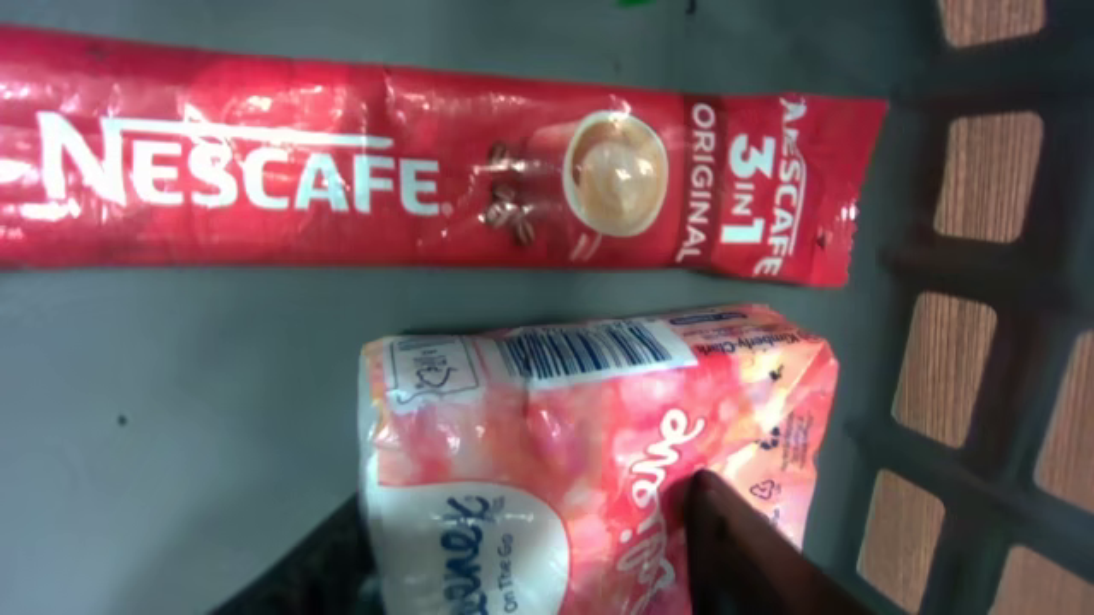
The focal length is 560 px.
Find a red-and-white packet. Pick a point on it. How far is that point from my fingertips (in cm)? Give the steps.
Where the fingertips would meet: pixel (544, 504), depth ≈ 9.5 cm
Red-and-white packet: pixel (192, 156), depth ≈ 6.8 cm
Ahead = object depth - fingertip depth = 6.8 - 9.5 = -2.7 cm
Right of the fingertips ≈ -4.4 cm
Down from the fingertips ≈ -5.3 cm
Distance = sqrt(ahead^2 + right^2 + down^2) = sqrt((-2.7)^2 + (-4.4)^2 + (-5.3)^2) = 7.4 cm
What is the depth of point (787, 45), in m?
0.10
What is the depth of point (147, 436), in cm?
8.6
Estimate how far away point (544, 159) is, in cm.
7.9
